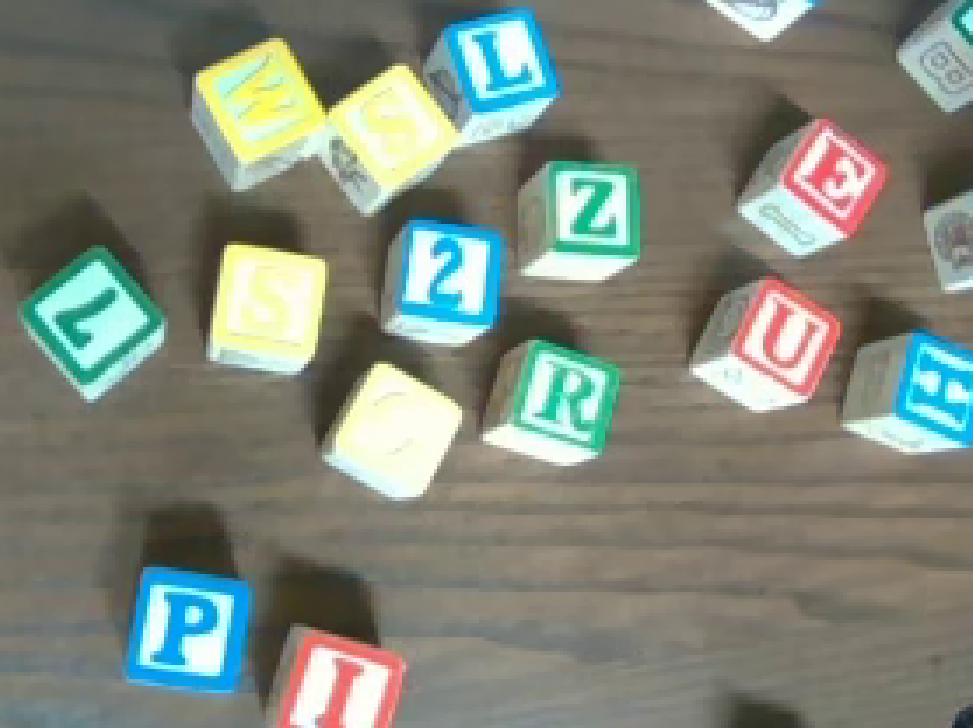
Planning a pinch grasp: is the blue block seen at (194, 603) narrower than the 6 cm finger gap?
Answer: Yep.
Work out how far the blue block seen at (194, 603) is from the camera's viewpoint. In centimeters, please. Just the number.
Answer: 31.1
